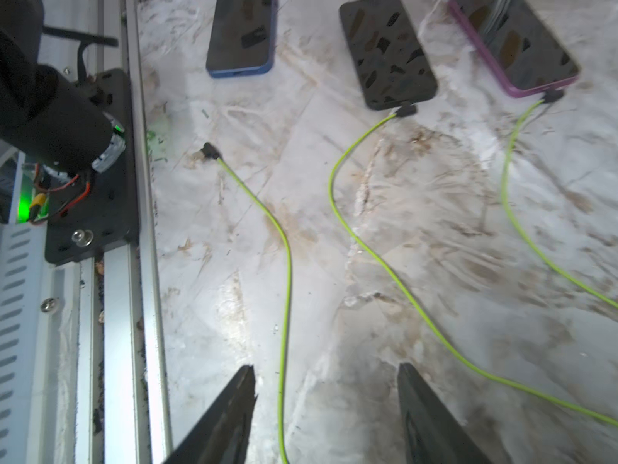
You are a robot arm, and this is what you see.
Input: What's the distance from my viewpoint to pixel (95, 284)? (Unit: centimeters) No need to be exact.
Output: 22 centimeters.
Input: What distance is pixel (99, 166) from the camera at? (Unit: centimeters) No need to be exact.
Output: 24 centimeters.
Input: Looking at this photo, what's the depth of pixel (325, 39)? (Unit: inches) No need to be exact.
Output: 11 inches.
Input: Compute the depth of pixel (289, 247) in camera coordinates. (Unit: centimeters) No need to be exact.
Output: 21 centimeters.
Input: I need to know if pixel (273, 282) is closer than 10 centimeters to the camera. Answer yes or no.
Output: No.
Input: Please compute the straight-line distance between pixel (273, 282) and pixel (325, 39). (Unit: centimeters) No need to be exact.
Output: 26 centimeters.
